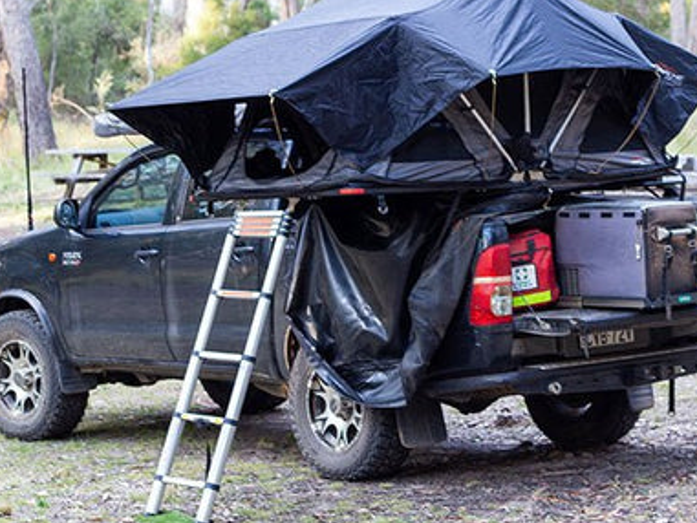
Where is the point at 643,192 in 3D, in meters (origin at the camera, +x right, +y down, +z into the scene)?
(1.63, -0.38, 10.12)

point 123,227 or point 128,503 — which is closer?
point 128,503

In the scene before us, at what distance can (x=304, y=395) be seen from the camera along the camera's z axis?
29.7ft

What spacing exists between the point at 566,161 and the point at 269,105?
1444mm

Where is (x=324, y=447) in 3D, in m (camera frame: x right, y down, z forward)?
(-0.11, 0.91, 9.06)

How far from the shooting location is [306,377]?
355 inches

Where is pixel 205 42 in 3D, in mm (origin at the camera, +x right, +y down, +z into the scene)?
(-3849, -5937, 50624)

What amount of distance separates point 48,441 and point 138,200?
1541 millimetres

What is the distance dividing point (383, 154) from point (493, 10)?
99cm

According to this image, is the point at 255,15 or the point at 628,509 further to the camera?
the point at 255,15

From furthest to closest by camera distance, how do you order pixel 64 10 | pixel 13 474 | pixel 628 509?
pixel 64 10 > pixel 13 474 > pixel 628 509

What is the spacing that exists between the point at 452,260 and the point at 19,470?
9.31 ft

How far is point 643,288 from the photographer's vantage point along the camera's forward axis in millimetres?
8352

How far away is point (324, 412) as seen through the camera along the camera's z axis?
909cm

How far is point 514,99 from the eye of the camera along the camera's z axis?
891 centimetres

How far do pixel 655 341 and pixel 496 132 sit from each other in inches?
50.5

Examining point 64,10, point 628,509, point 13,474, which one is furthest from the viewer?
point 64,10

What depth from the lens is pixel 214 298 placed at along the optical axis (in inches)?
331

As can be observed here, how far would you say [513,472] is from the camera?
30.5 ft

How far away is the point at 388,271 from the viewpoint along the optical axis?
28.4ft

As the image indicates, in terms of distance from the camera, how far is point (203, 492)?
8.16 metres

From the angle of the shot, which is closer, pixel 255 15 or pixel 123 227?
pixel 123 227

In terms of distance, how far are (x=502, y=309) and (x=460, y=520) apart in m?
0.96
